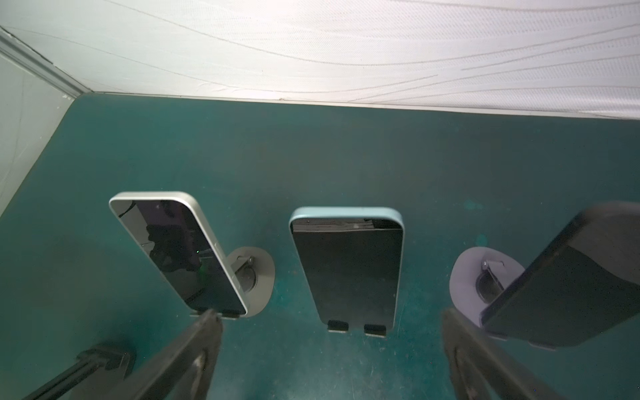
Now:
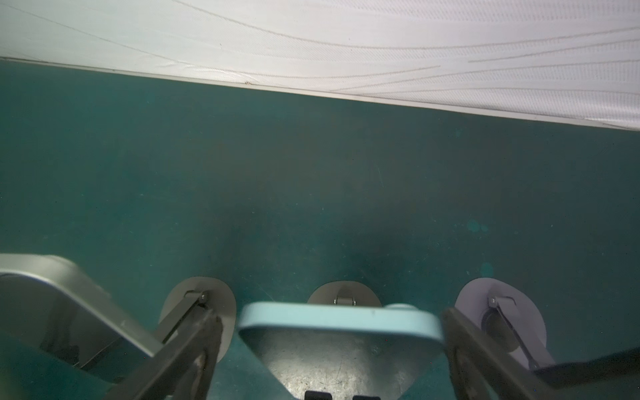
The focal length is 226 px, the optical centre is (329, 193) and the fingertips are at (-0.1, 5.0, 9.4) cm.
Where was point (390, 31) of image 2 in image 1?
[392, 51]
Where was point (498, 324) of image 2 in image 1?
[491, 285]
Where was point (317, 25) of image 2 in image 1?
[336, 51]
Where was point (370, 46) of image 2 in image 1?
[378, 63]
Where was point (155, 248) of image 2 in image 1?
[214, 225]
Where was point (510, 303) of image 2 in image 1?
[499, 264]
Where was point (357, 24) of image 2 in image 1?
[367, 48]
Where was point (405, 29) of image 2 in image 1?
[404, 49]
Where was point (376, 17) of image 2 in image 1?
[381, 42]
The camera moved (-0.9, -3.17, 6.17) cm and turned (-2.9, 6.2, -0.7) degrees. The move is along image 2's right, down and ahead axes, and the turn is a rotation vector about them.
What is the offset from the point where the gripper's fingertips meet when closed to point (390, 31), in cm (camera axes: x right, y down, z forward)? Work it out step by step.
Same point in image 1: (392, 51)
Lens distortion: small
With the camera's turn undone = (392, 51) rotated by (2.9, -6.2, 0.7) degrees = (370, 39)
Disparity in x = 370 − 390 = -20 px
Pixels from centre = 370 − 329 = 41 px
Depth = (focal length × move right − pixels from centre × move ahead) ÷ disparity = (226 × (-0.9) − 41 × 6.17) ÷ (-20) = (-203.4 − 252.97) ÷ (-20) = -456.37 ÷ (-20) = 22.8 cm
Right of the camera ≈ 6.0 cm
Down from the camera ≈ -15.4 cm
From the fingertips = (right, down, depth) − fingertips = (6.0, -15.4, 22.8) − (-0.1, 5.0, 9.4) = (6.1, -20.4, 13.4) cm
Is that point where the fingertips would close? no
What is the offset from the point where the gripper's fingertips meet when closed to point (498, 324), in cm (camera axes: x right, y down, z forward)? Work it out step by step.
Same point in image 1: (491, 285)
Lens distortion: small
With the camera's turn undone = (491, 285) rotated by (2.9, -6.2, 0.7) degrees = (453, 268)
Disparity in y = 268 − 324 = -56 px
Pixels from centre = 268 − 193 = 75 px
Depth = (focal length × move down − pixels from centre × move ahead) ÷ disparity = (226 × (-3.17) − 75 × 6.17) ÷ (-56) = (-716.42 − 462.75) ÷ (-56) = -1179.17 ÷ (-56) = 21.1 cm
Right of the camera ≈ 15.8 cm
Down from the camera ≈ 11.6 cm
From the fingertips = (right, down, depth) − fingertips = (15.8, 11.6, 21.1) − (-0.1, 5.0, 9.4) = (15.9, 6.6, 11.7) cm
Is that point where the fingertips would close? no
